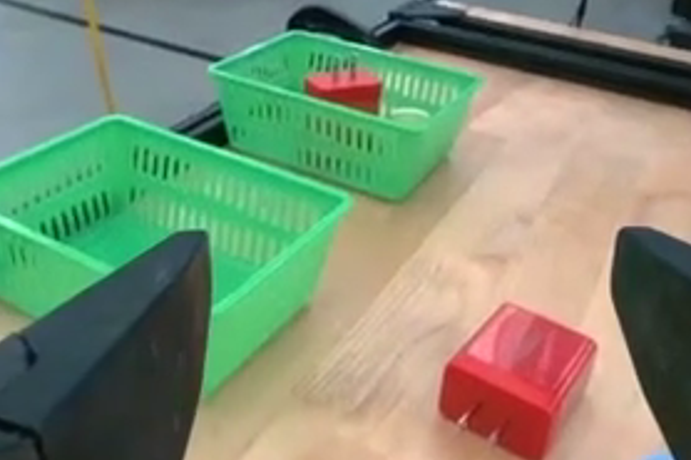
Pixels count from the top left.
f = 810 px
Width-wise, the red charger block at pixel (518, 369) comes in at 4.3cm.
